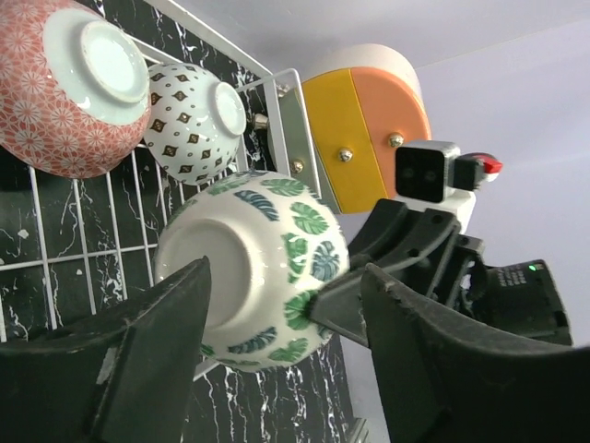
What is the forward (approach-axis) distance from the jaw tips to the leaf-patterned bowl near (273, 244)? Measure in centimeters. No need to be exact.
It's 2 centimeters.
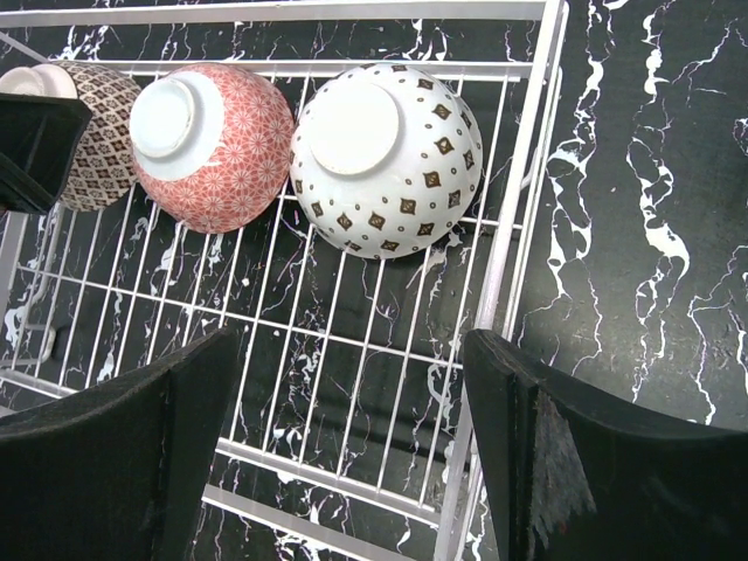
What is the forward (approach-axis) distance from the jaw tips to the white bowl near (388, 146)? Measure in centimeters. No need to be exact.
It's 11 centimeters.
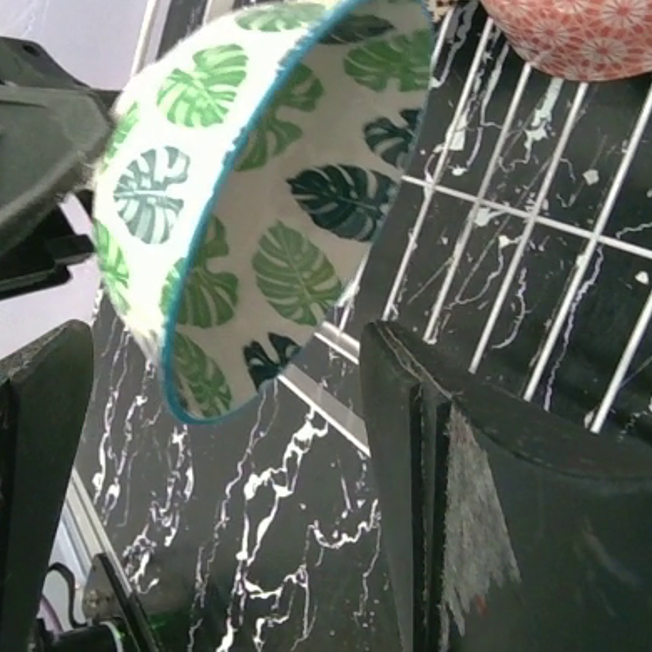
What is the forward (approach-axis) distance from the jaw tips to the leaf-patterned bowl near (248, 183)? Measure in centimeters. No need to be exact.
It's 7 centimeters.
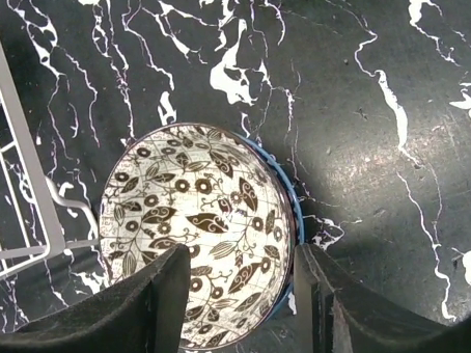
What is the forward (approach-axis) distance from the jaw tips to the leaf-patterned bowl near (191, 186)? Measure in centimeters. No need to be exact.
It's 9 centimeters.
